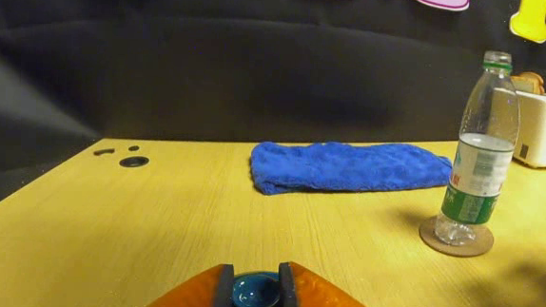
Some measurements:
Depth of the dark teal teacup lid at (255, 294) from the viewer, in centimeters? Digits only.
12.8
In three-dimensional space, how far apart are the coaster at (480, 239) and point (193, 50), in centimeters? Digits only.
54.7
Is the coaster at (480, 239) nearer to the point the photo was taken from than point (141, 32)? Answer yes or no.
Yes.
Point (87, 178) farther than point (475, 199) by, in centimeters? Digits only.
18.0
